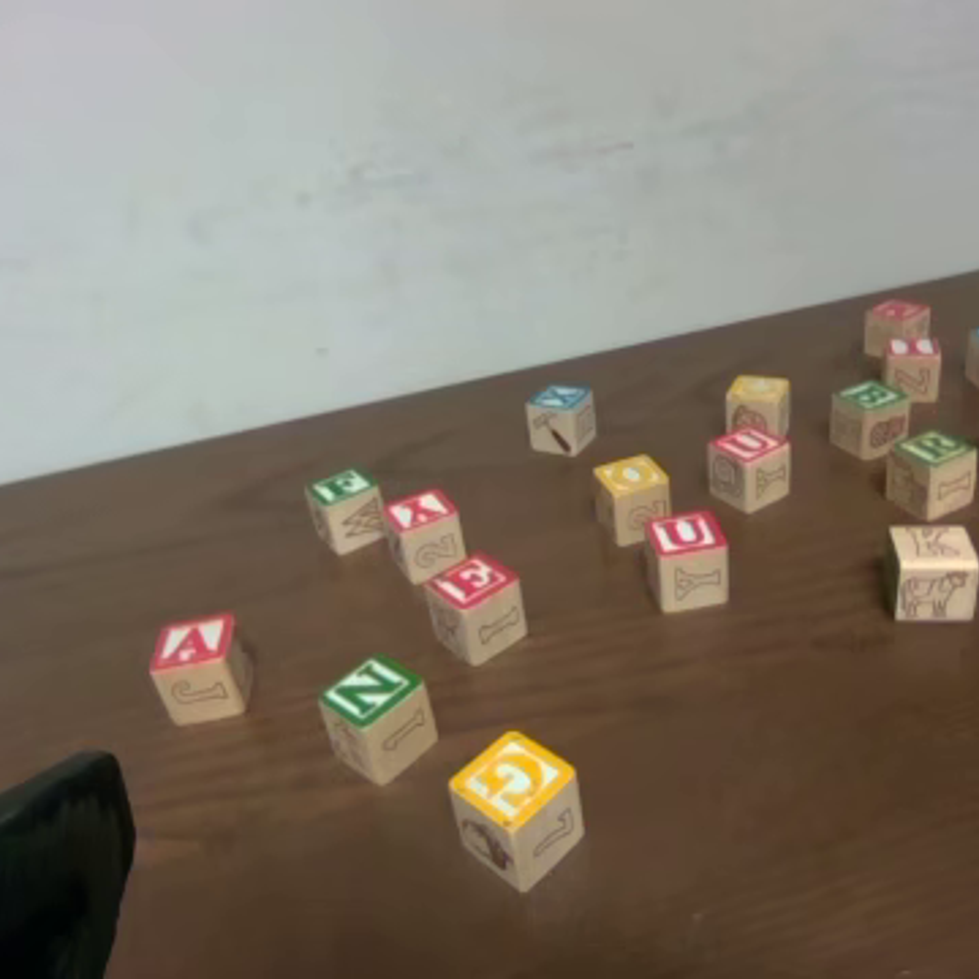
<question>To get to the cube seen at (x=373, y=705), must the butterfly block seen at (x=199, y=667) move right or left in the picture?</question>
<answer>right</answer>
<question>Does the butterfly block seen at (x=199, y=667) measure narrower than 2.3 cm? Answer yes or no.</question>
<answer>no</answer>
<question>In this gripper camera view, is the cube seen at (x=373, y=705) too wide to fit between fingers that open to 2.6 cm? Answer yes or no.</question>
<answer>yes</answer>
